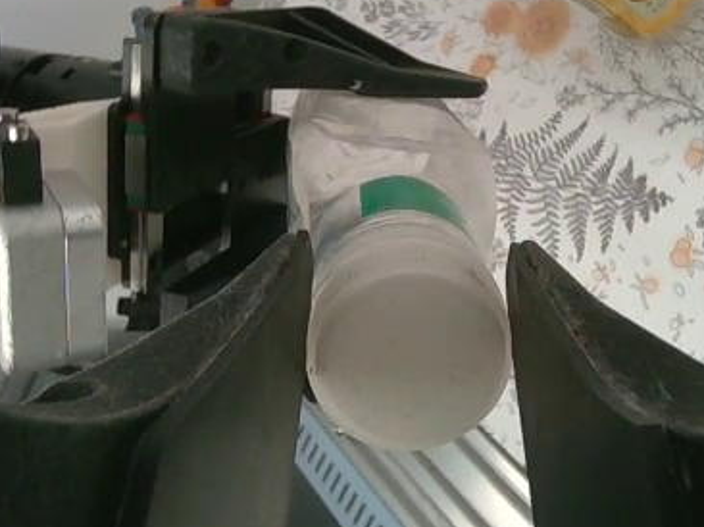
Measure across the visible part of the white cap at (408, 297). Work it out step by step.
Physical size ≈ 4.5 cm
Edges: (408, 214), (408, 449)
Size in the image = 449 - 214 = 235 px
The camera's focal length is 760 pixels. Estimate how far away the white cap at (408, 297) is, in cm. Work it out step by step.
Depth = focal length × physical size / size in the image = 760 × 4.5 / 235 = 14.6 cm
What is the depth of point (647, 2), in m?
0.43
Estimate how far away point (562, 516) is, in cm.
8.2
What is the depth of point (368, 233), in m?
0.15
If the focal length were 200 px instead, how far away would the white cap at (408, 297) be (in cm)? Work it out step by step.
Depth = focal length × physical size / size in the image = 200 × 4.5 / 235 = 3.8 cm
